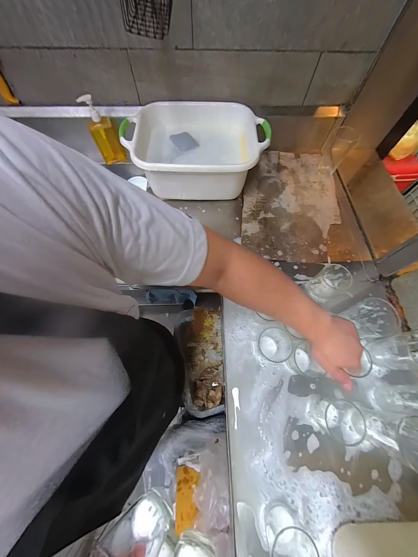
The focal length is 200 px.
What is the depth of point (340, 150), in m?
0.71
